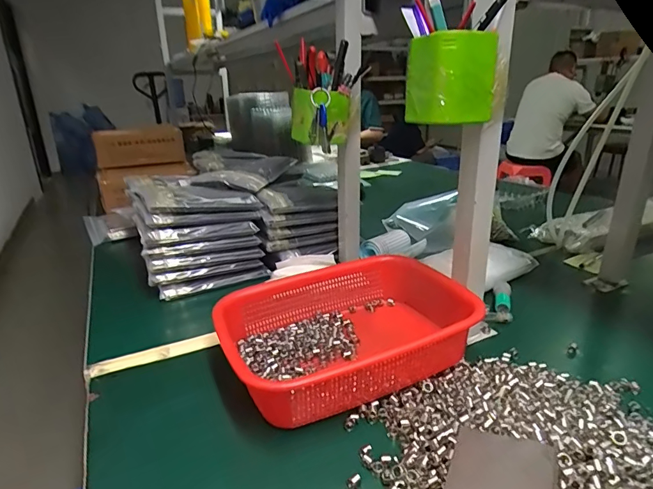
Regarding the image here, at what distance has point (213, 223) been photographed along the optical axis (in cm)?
73.2

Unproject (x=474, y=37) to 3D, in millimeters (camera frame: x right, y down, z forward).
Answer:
(136, -190, 393)

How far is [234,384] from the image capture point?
0.505 meters

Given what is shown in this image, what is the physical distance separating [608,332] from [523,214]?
0.576 meters

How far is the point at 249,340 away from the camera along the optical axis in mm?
544

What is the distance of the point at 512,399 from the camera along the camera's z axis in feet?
1.322

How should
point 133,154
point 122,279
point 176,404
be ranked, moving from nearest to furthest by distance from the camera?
point 176,404, point 122,279, point 133,154

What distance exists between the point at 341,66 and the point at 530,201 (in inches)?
30.79

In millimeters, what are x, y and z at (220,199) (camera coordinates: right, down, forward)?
(-186, -79, 747)

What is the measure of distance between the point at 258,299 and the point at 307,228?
25.8 cm

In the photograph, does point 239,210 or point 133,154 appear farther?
point 133,154

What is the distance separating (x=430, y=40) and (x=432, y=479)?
388 mm

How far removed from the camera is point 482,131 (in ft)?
1.505

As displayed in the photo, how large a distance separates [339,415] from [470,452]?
149 mm

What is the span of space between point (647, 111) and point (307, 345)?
57.9cm

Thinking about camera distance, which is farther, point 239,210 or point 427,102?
point 239,210

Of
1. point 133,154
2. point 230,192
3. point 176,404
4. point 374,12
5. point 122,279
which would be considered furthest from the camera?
point 133,154

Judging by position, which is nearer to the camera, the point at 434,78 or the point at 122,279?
the point at 434,78

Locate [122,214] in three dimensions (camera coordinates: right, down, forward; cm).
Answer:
(-49.8, -7.3, 104.5)

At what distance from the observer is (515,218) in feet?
3.769

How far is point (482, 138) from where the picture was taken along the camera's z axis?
463 millimetres

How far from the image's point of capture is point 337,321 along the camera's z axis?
1.895 feet

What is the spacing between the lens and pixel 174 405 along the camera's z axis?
0.491 metres
